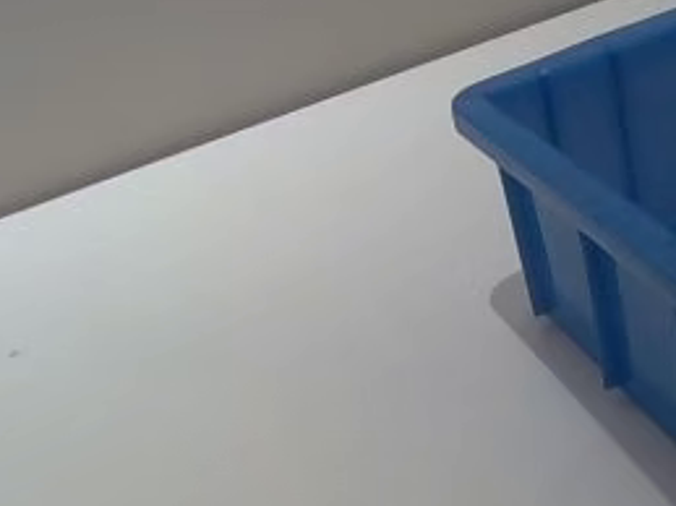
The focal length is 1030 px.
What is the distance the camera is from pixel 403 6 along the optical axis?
52.8 cm

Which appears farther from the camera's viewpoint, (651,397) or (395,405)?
(395,405)

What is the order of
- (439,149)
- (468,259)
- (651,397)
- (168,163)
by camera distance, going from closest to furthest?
1. (651,397)
2. (468,259)
3. (439,149)
4. (168,163)

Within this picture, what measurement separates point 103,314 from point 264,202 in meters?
0.084

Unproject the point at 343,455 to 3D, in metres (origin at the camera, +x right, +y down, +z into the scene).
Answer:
(0.002, 0.055, 0.282)

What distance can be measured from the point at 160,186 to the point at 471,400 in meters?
0.227

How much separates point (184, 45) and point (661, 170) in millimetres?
265

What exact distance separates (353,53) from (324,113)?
48 millimetres

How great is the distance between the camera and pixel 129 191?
0.474 m

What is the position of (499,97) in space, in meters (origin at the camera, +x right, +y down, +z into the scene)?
(0.046, -0.043, 0.289)

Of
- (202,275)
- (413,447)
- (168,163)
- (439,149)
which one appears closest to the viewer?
(413,447)

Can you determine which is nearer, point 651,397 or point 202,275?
point 651,397

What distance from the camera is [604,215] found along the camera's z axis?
0.689 ft

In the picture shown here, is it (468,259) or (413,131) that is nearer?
(468,259)

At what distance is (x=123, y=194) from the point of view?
47.5 centimetres

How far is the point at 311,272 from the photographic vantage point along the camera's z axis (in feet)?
1.226

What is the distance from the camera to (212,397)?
1.059ft

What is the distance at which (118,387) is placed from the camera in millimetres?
342

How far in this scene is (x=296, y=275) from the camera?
375 mm

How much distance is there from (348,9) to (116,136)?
0.128m

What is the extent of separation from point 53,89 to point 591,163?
0.922 ft

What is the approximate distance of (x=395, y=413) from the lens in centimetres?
29.2

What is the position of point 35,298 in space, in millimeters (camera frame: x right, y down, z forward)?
(-112, 18, 409)
